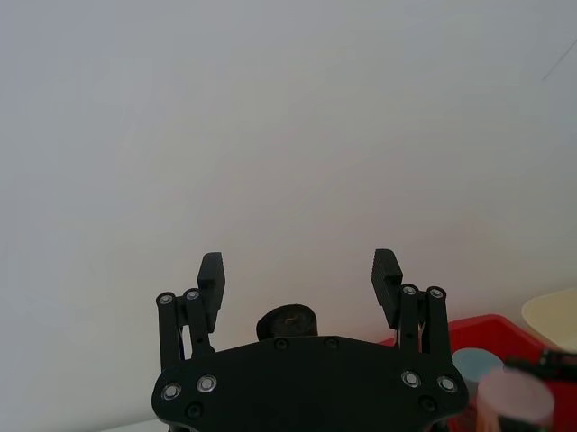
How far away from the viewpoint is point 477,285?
0.473 metres

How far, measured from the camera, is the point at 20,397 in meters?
0.380

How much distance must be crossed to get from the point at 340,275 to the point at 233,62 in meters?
0.262

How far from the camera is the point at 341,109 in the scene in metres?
0.373

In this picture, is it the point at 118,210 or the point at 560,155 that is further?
the point at 560,155

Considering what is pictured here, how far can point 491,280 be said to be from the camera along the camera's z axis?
476 millimetres

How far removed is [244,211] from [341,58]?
7.34 inches

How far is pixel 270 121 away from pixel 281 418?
0.312 metres

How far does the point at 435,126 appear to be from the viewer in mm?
400

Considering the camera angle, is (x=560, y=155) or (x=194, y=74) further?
(x=560, y=155)

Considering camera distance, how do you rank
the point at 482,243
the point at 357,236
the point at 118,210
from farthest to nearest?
the point at 482,243 > the point at 357,236 > the point at 118,210

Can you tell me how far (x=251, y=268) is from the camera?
1.313ft

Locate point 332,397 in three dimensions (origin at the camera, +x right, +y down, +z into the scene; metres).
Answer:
(0.012, 0.048, 0.095)

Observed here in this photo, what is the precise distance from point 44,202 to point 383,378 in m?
0.364

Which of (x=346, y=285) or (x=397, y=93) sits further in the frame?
(x=346, y=285)

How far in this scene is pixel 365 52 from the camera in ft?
1.185

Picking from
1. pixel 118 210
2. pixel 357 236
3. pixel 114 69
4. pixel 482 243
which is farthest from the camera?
pixel 482 243

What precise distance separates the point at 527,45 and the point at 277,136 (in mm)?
301

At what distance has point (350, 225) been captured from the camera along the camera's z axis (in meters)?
0.412

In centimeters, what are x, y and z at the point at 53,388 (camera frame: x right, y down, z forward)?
(-25.9, 18.9, 38.8)

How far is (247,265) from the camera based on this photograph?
1.307ft

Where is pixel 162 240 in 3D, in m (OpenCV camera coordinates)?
(-0.132, 0.025, 0.374)

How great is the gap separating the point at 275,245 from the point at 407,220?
0.162 meters
